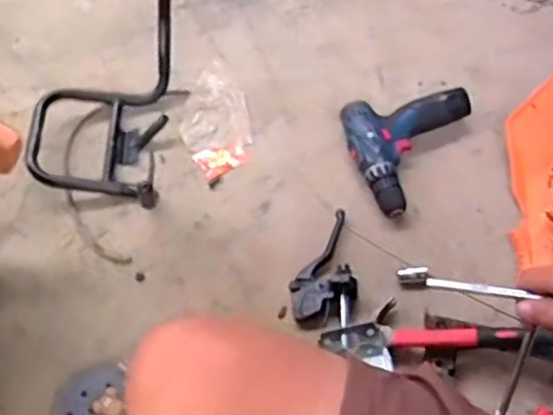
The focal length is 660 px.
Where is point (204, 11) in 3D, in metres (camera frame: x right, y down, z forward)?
(-0.123, -0.334, 1.128)

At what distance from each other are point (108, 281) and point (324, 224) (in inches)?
11.98

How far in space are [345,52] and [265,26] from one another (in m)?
0.150

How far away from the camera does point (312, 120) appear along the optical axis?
1.010 m

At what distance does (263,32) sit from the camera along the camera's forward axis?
1112mm

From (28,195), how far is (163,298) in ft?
0.870

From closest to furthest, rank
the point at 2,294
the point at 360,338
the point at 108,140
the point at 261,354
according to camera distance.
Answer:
the point at 261,354
the point at 360,338
the point at 2,294
the point at 108,140

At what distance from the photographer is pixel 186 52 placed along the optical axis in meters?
1.067

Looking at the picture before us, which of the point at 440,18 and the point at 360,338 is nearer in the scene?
the point at 360,338

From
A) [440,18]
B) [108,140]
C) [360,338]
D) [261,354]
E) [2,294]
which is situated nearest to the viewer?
[261,354]

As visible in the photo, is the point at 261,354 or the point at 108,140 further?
the point at 108,140

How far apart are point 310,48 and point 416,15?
195mm

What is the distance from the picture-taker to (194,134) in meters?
1.006

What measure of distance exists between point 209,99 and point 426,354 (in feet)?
1.663

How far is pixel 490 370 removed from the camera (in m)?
0.804

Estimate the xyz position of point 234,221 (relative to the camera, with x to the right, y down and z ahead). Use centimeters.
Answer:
(-5.9, 1.9, 92.8)

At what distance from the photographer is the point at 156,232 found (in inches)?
36.29

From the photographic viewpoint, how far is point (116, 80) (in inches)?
42.37

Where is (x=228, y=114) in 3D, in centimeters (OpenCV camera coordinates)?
(-7.5, -14.4, 102.3)

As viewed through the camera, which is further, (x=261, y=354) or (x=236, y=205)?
(x=236, y=205)

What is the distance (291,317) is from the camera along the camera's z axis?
2.757 ft

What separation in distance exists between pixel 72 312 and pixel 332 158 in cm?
42.0

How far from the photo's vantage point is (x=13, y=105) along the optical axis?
1028mm
